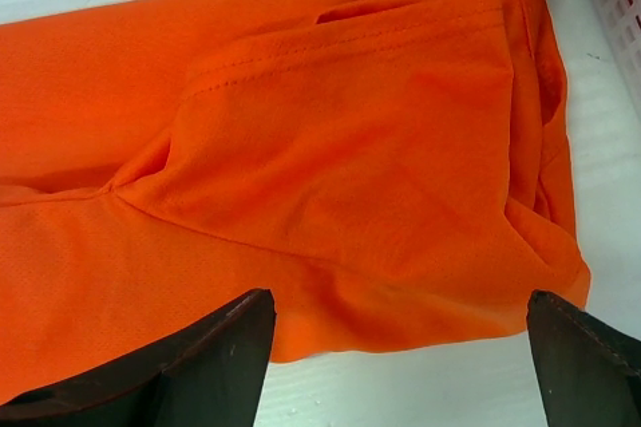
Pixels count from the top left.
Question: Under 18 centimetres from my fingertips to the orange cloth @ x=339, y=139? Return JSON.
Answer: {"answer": true}

